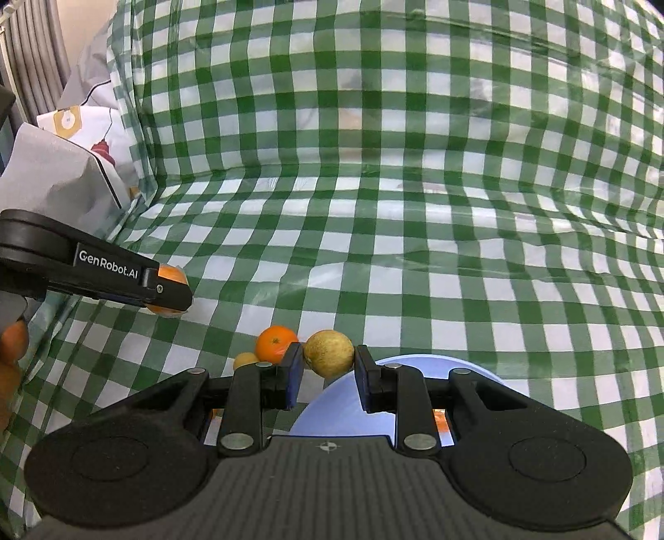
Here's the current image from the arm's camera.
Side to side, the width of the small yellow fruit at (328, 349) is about 2.2 centimetres.
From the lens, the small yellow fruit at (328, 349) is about 13.5 centimetres away.
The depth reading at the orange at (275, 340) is 24.9 centimetres.
